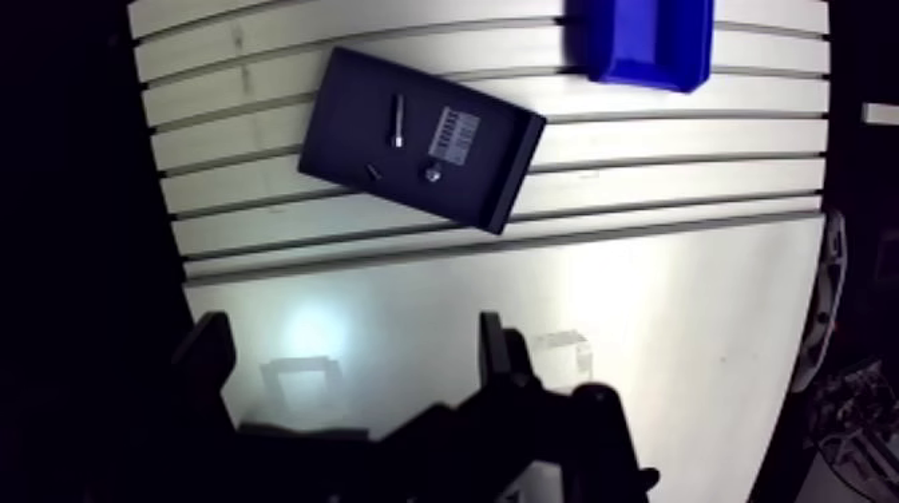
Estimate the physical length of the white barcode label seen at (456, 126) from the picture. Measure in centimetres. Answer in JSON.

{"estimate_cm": 5.0}

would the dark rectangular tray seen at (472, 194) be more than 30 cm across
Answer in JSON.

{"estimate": false}

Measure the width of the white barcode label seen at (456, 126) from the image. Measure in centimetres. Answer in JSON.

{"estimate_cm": 3.5}

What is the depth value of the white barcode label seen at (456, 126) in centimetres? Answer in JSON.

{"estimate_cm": 48.3}

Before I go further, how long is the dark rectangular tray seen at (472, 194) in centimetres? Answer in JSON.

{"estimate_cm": 21.0}

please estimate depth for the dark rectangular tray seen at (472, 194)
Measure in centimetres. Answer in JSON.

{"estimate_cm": 51.1}

